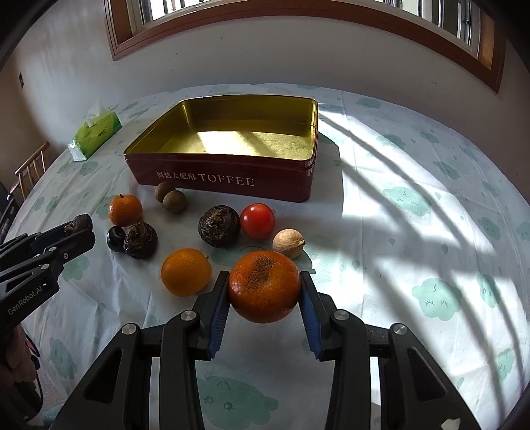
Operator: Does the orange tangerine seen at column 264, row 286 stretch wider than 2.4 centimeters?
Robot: yes
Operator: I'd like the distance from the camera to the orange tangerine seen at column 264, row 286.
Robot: Around 9.6 centimeters.
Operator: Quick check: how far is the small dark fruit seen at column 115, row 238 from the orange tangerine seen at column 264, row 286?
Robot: I'd say 16.9 centimeters.
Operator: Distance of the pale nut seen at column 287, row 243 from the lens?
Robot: It's roughly 15.5 centimeters from the lens.
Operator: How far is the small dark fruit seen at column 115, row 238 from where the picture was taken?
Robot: It's about 16.8 centimeters away.
